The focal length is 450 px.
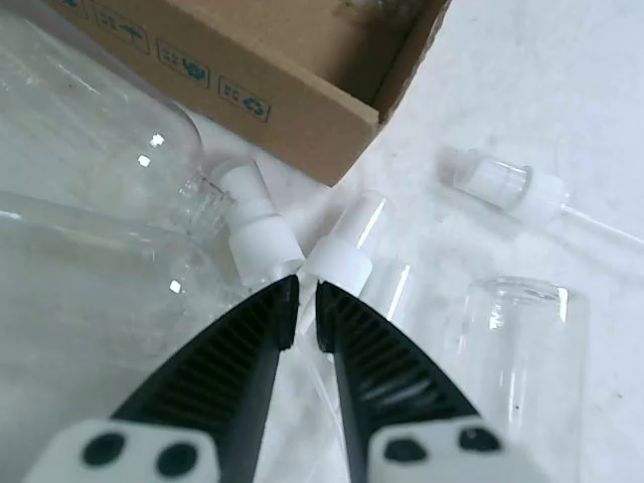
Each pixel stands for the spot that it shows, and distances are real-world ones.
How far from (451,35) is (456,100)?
0.034m

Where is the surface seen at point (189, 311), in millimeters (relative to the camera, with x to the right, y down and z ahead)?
(-48, 23, 152)

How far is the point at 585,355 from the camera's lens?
0.185 metres

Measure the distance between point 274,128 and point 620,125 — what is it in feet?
0.582

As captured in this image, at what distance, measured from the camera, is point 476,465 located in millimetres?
72

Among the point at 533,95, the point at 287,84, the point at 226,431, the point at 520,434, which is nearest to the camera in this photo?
the point at 226,431

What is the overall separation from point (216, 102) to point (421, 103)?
0.092 metres

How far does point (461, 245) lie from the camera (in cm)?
18.5

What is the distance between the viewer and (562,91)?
222mm

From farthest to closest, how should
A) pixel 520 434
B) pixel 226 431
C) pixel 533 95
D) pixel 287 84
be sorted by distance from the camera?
pixel 533 95
pixel 520 434
pixel 287 84
pixel 226 431

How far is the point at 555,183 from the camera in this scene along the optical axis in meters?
0.182

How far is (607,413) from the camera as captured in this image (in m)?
0.180

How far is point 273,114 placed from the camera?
0.145 m

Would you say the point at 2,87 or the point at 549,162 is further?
the point at 549,162

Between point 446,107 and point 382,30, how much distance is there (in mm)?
44

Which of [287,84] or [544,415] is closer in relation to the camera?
[287,84]

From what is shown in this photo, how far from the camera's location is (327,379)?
15.6 cm

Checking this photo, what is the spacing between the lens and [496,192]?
0.183 meters

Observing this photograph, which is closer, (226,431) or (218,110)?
(226,431)

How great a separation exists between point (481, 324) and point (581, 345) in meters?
0.045

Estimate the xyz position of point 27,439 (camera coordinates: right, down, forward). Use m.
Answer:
(-0.089, 0.058, 0.132)

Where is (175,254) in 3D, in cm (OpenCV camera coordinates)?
(-5.4, 0.4, 15.5)
